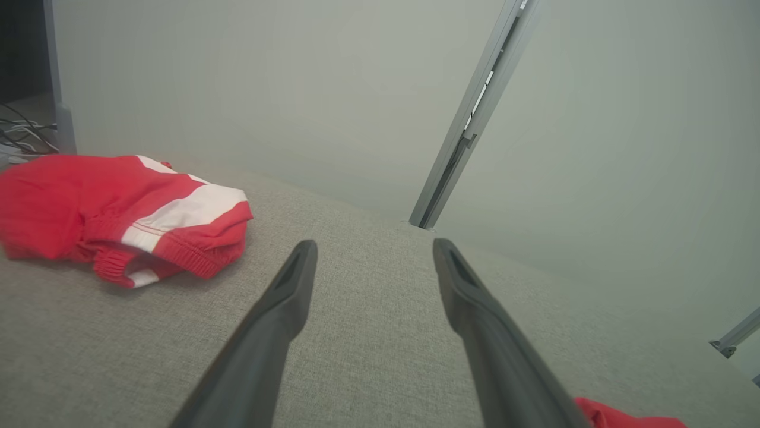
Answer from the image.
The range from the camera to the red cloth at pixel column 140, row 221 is 20 cm.
